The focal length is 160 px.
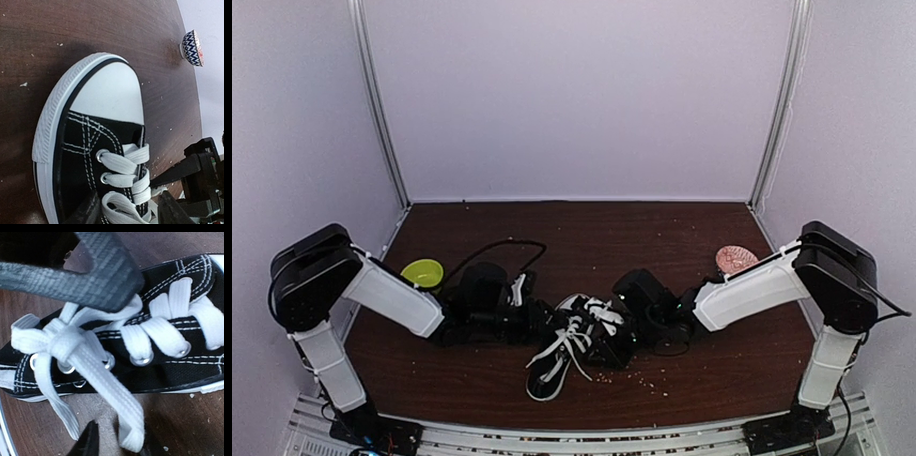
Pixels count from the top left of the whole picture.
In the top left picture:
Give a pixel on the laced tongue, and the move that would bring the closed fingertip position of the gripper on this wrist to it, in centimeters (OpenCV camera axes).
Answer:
(134, 179), offset (0.4, -0.9, 1.1)

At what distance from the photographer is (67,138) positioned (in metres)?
0.083

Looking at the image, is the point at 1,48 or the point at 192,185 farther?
the point at 192,185

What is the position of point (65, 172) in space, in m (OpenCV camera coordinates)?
(-0.027, 0.033, 0.081)

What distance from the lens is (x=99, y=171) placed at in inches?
3.75

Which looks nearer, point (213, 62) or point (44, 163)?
point (44, 163)

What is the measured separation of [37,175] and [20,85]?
59mm

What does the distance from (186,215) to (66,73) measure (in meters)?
0.103

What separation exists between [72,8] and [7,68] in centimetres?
9.0

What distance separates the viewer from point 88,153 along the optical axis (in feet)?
0.298

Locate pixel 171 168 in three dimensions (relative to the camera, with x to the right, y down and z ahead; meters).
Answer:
(0.062, 0.059, 0.148)

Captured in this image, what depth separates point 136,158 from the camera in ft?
0.345

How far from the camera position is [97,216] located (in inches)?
3.40

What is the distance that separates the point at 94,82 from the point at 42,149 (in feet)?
0.161

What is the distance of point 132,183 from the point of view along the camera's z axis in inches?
3.95

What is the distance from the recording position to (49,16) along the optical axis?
11.1 centimetres

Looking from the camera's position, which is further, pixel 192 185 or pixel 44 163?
pixel 192 185

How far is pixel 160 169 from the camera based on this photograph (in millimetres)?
244
